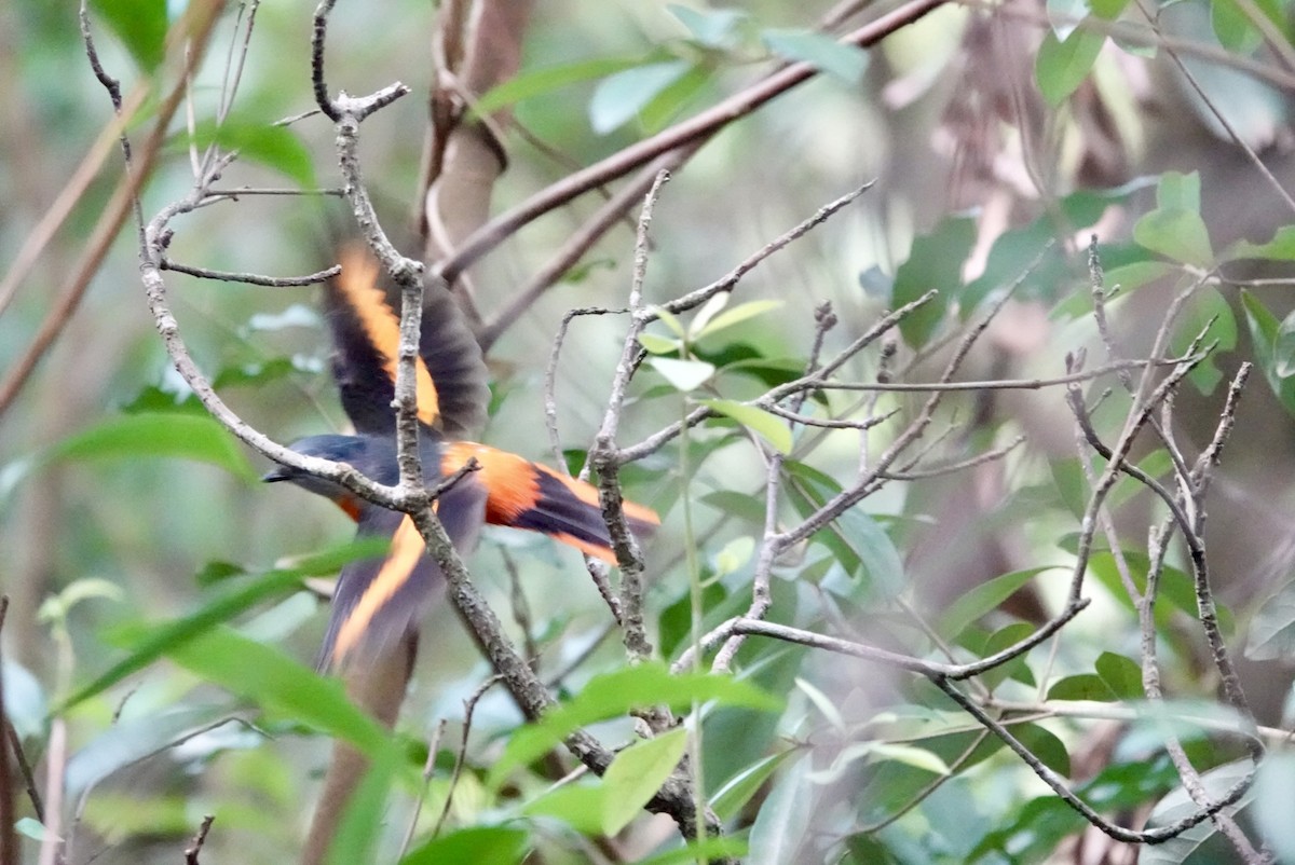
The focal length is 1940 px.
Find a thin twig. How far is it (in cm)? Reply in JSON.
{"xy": [253, 276], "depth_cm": 67.9}
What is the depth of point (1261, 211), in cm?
97.0
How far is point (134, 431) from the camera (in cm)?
52.2
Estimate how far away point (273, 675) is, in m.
0.515
